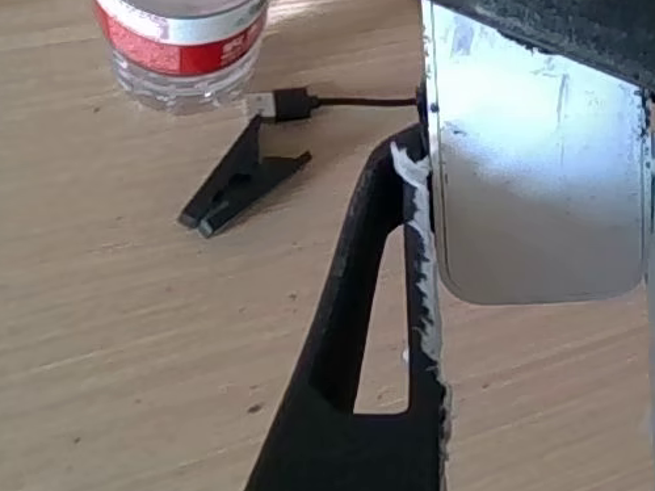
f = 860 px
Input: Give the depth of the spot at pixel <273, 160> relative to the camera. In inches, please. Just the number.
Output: 16.8
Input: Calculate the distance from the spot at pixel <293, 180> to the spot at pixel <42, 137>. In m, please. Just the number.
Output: 0.118
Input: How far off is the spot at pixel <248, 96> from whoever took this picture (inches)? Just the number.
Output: 17.3
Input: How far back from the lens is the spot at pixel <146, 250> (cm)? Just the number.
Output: 41.8
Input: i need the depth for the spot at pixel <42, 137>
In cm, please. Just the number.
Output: 42.4
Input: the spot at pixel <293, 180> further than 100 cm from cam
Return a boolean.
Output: False
